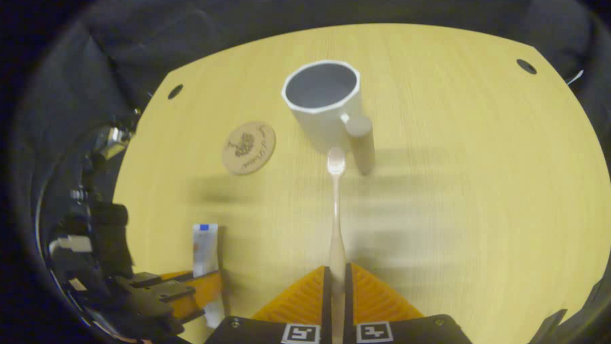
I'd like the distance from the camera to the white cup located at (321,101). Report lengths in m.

I'd estimate 0.252 metres.

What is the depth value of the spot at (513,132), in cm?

Roughly 20.3 centimetres.

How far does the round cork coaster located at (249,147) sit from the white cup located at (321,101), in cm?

approx 13.4 centimetres

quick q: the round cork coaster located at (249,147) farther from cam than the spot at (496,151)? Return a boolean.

True

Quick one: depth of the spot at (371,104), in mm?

Estimated at 291 millimetres.

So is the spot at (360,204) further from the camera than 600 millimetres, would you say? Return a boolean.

False

